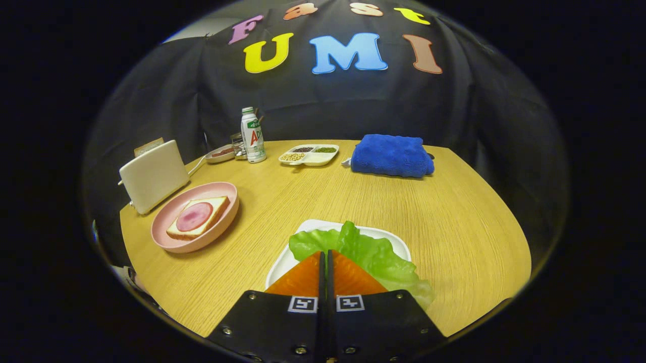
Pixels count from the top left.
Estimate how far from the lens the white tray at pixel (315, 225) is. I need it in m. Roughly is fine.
0.21 m
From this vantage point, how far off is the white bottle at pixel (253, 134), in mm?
430 mm
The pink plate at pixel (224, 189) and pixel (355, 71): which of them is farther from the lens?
pixel (355, 71)
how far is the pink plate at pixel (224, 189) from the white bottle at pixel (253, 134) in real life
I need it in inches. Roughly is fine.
9 in
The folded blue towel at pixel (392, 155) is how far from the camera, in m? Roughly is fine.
0.33 m
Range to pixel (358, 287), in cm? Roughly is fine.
8 cm
